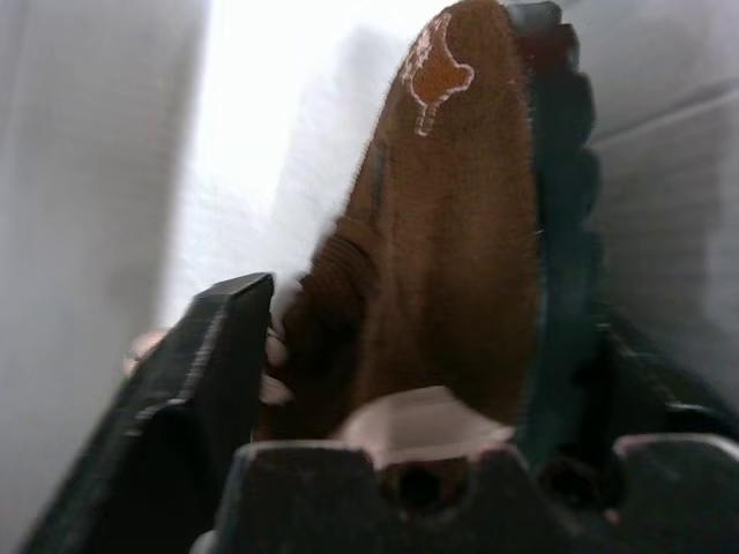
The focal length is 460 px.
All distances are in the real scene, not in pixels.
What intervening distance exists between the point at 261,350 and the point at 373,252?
0.034m

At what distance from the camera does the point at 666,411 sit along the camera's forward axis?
0.203 ft

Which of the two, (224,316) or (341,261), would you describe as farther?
(341,261)

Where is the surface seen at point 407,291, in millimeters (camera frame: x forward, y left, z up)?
(80, -8, -3)

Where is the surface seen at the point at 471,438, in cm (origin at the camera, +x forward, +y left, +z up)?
(7.0, -1.7, -2.5)

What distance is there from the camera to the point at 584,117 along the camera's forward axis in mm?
70

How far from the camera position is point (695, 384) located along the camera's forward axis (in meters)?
0.064

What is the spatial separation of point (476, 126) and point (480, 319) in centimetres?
3.1

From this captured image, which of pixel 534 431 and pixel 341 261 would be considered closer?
pixel 534 431

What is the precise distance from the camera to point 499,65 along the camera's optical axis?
0.070 metres

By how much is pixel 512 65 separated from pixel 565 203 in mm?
23

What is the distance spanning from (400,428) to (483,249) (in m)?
0.034

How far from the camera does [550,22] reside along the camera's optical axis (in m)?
0.072

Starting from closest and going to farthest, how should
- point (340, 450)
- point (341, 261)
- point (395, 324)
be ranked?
point (340, 450) < point (395, 324) < point (341, 261)

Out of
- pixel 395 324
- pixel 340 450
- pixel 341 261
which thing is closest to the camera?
pixel 340 450

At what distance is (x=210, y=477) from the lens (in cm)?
6.5

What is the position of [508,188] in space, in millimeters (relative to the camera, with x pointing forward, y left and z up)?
(68, -22, 13)

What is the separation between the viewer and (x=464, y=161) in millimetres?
74

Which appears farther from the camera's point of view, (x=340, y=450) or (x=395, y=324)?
(x=395, y=324)

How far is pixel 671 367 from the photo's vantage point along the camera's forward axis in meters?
0.067

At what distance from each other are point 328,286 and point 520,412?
0.063m

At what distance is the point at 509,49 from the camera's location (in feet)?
0.227
